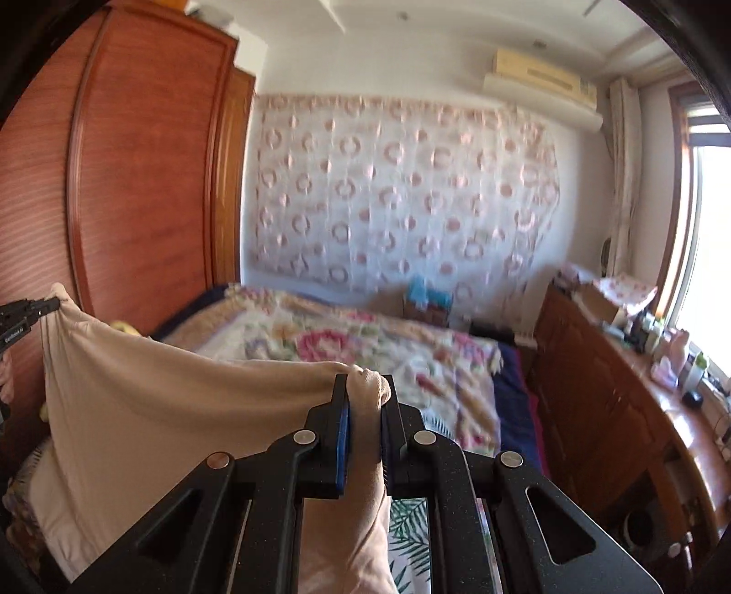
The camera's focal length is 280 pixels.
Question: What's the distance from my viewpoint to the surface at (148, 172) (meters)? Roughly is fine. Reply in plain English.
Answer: Somewhere near 0.66 metres.

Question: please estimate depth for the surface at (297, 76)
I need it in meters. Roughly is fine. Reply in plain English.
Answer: 1.06 metres or so.

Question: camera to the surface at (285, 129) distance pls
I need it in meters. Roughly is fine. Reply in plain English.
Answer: Around 1.14 metres.

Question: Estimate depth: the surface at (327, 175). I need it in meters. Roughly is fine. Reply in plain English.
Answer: Around 1.22 metres.

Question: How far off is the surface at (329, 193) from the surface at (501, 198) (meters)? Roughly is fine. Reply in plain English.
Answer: Roughly 0.82 metres in a straight line.

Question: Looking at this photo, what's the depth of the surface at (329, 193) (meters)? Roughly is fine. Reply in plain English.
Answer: Roughly 1.25 metres from the viewpoint.

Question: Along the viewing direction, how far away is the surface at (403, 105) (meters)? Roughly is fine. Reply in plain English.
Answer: The surface at (403, 105) sits about 1.08 metres away.

